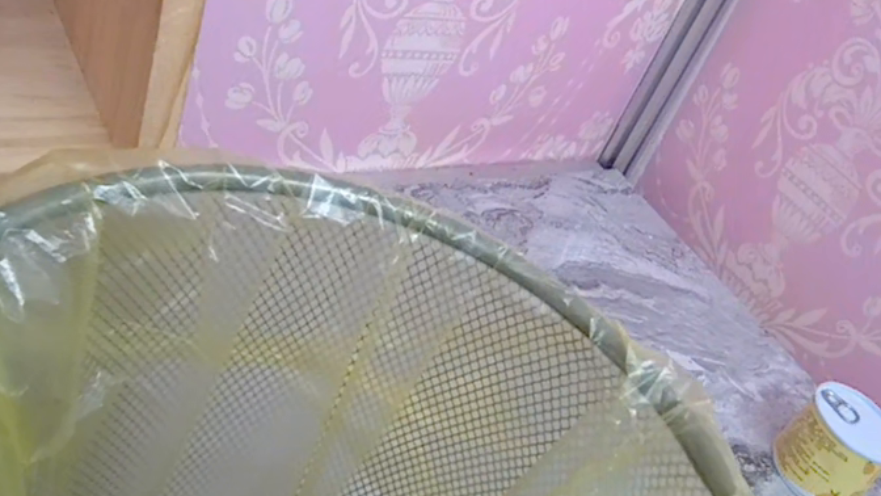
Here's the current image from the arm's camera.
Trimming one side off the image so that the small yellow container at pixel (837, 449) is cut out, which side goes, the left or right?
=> Right.
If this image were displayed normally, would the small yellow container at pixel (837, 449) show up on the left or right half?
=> Right.
